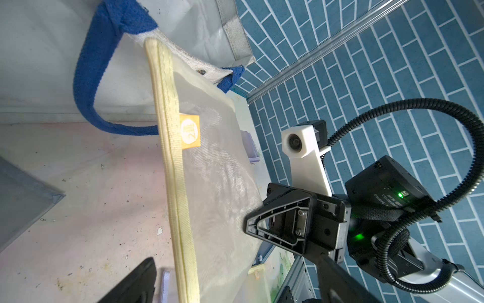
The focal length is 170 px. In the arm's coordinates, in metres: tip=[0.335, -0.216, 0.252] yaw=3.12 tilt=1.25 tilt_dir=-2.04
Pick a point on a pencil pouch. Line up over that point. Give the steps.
Pencil pouch: at (215, 170)
Where the gripper would land: (92, 267)
Offset right in the image ≈ 0.004 m
Offset up in the image ≈ 0.062 m
Image right, in the arm's axes = (cos(yaw), sin(yaw)) = (cos(3.12), sin(3.12)) = (-1.000, 0.022)
Image up, in the arm's axes = (-sin(yaw), cos(yaw)) = (-0.022, -1.000)
Move = offset right · image right + offset up · image up = 0.004 · (-1.000, 0.022) + 0.062 · (-0.022, -1.000) = (-0.005, -0.062) m
Target = tip + move = (0.335, -0.216) + (-0.005, -0.062) = (0.330, -0.278) m
Distance to move = √((-0.005)² + (-0.062)²) = 0.062 m
Lined up before moving (within 0.02 m)? 0.062 ≥ 0.02, so no
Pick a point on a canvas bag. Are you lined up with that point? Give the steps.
Canvas bag: at (39, 65)
Where the gripper would land: (92, 267)
Offset right in the image ≈ -0.124 m
Offset up in the image ≈ 0.139 m
Image right, in the arm's axes = (cos(yaw), sin(yaw)) = (cos(3.12), sin(3.12)) = (-1.000, 0.022)
Image up, in the arm's axes = (-sin(yaw), cos(yaw)) = (-0.022, -1.000)
Move = offset right · image right + offset up · image up = -0.124 · (-1.000, 0.022) + 0.139 · (-0.022, -1.000) = (0.121, -0.142) m
Target = tip + move = (0.335, -0.216) + (0.121, -0.142) = (0.456, -0.358) m
Distance to move = √(0.121² + (-0.142)²) = 0.187 m
Lined up (within 0.02 m)? 0.187 ≥ 0.02, so no
